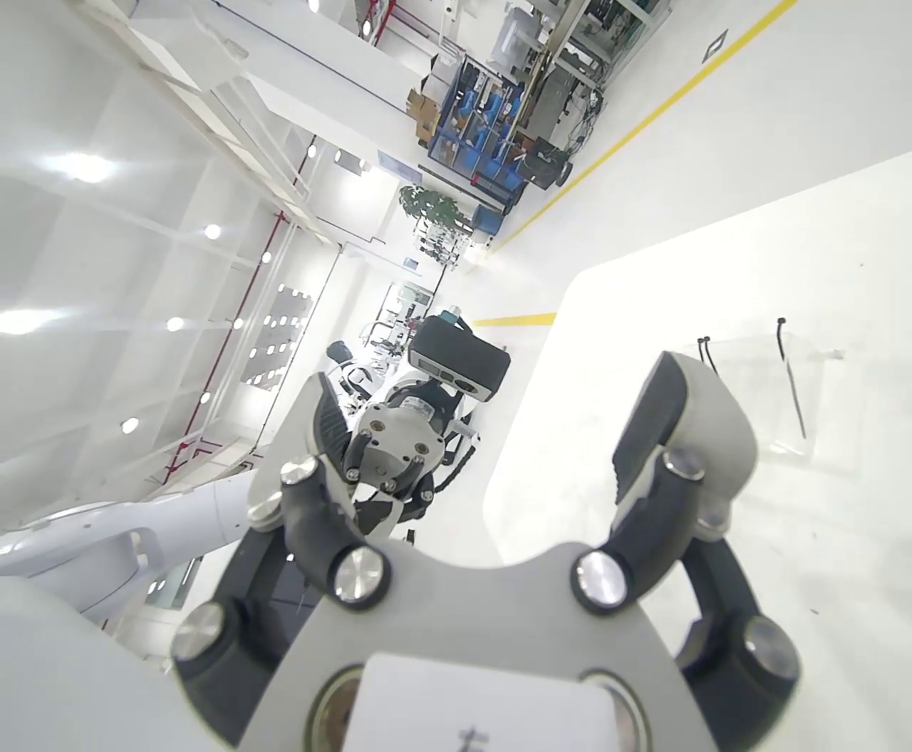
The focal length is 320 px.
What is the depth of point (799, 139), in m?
1.11
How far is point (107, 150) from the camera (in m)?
3.60
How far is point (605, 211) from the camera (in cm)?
226.0
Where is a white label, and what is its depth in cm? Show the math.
Position in the image: (413, 703)
Edges: (355, 702), (612, 702)
Span in pixels = 612 - 355 = 257 px
True span ~ 3.6 cm
Distance = focal length * true span / span in pixels = 320 * 3.6 / 257 = 4.5 cm
